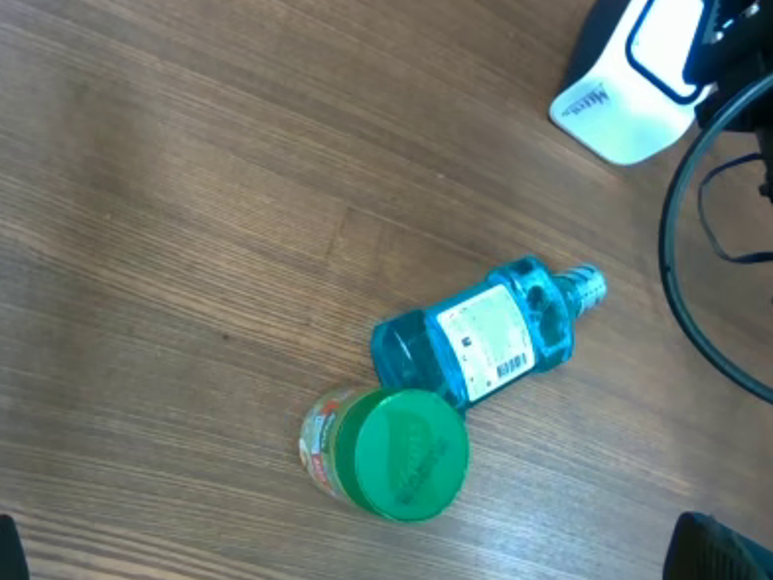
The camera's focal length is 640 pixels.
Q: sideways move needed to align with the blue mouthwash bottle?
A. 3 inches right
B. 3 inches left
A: A. 3 inches right
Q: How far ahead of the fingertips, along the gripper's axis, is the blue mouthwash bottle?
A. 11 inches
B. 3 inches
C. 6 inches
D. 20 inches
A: A. 11 inches
